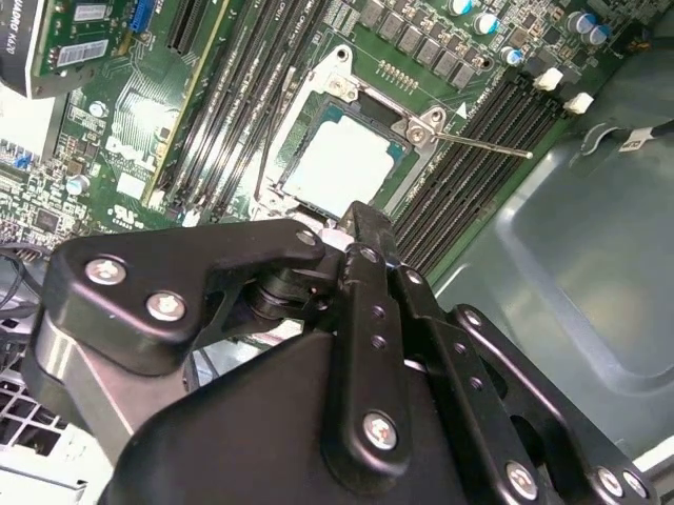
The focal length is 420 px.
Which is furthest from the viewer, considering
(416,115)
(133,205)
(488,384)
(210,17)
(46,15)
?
(133,205)

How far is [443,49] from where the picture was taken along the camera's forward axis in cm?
19.6

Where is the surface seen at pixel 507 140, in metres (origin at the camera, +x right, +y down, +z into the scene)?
(0.090, -0.058, 0.218)

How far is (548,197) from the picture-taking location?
0.22m

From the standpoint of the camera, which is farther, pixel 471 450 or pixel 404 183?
pixel 404 183

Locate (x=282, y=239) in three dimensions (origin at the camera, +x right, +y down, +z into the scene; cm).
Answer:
(-1.3, -0.3, 10.6)

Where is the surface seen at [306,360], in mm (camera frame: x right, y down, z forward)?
(-5, 21, 78)

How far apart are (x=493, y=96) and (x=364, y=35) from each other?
7.1 cm

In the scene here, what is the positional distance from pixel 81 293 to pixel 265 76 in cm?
16.6

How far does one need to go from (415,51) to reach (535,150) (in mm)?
85

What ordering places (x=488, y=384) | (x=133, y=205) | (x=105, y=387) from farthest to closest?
(x=133, y=205) > (x=488, y=384) > (x=105, y=387)

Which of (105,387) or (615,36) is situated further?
(615,36)

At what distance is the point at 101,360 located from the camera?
2.59 inches

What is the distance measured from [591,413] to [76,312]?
0.16m

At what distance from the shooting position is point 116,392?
0.204ft

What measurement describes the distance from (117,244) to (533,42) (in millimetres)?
206

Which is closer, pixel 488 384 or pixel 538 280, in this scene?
pixel 488 384

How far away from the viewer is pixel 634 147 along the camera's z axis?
0.18m

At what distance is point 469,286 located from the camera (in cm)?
23.9

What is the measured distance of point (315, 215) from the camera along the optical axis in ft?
0.78

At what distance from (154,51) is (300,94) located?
72mm

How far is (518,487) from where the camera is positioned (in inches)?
2.51

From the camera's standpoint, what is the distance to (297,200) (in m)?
0.23
